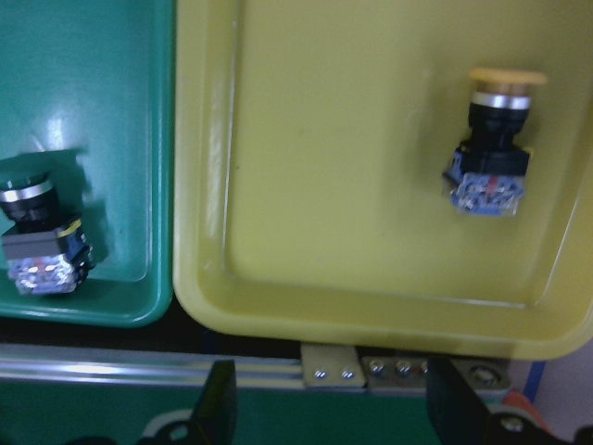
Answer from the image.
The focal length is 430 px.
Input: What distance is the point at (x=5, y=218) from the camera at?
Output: About 26.5 cm.
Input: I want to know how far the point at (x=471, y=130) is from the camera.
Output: About 25.2 cm.
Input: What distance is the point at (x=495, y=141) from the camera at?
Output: About 22.8 cm.
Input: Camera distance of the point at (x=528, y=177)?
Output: About 26.1 cm.
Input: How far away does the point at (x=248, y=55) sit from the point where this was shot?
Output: About 23.4 cm.
